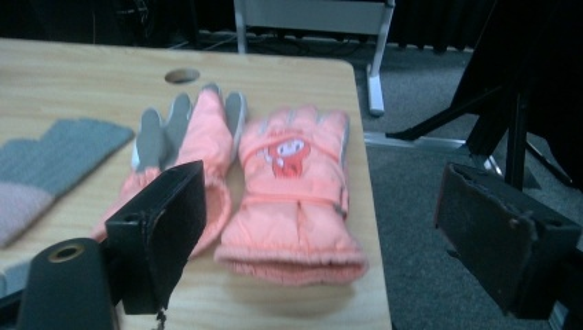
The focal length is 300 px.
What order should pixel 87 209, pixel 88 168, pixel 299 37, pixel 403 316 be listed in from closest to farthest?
1. pixel 87 209
2. pixel 88 168
3. pixel 403 316
4. pixel 299 37

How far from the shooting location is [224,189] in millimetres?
213

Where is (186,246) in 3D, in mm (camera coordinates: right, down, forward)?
(-27, 22, 78)

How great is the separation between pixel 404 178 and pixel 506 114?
42.7 cm

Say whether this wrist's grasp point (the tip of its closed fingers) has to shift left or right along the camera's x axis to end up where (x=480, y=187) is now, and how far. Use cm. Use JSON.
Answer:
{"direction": "right", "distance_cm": 4.0}

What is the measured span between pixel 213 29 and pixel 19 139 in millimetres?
2007

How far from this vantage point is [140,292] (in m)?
0.062

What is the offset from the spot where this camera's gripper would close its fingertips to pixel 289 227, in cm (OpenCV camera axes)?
(-1.0, 3.4, 7.9)

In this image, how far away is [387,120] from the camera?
4.532 ft

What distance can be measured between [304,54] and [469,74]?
987 millimetres

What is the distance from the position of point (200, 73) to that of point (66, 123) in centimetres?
18.2

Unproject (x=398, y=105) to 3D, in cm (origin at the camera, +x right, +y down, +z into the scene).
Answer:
(53.0, -29.5, 147.7)

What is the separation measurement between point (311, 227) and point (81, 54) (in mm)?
498

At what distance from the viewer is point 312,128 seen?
274 millimetres

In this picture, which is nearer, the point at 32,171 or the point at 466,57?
the point at 32,171

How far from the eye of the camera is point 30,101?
37.4 centimetres

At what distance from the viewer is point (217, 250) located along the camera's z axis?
19.4 cm

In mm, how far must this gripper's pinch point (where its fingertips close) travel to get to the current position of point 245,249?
96

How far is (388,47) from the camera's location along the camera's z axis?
200.0 cm

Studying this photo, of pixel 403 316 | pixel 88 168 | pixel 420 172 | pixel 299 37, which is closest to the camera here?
pixel 88 168

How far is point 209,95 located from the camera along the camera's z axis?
289mm

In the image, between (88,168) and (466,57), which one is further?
(466,57)

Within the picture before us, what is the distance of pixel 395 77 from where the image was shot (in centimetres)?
169.2

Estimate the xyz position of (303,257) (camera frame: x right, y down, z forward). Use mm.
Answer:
(7, 56, 179)

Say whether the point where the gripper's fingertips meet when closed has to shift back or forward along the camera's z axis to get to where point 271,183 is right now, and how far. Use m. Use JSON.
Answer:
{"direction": "forward", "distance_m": 0.110}

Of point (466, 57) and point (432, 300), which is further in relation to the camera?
point (466, 57)

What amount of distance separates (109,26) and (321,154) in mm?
1560
